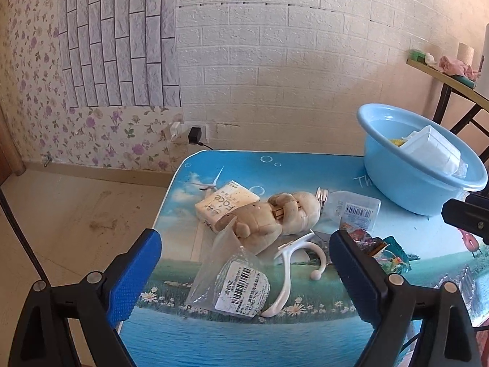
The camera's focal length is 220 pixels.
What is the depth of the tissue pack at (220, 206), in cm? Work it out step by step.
Actual span ≈ 6.5 cm
Edges: (202, 220), (246, 188)
Span in the image = √((246 - 202)² + (220 - 188)²) = 54 px
Depth = focal length × actual span / span in the image = 220 × 6.5 / 54 = 26.5 cm
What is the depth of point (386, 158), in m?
0.25
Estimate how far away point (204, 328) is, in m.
0.15
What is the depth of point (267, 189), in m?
0.30
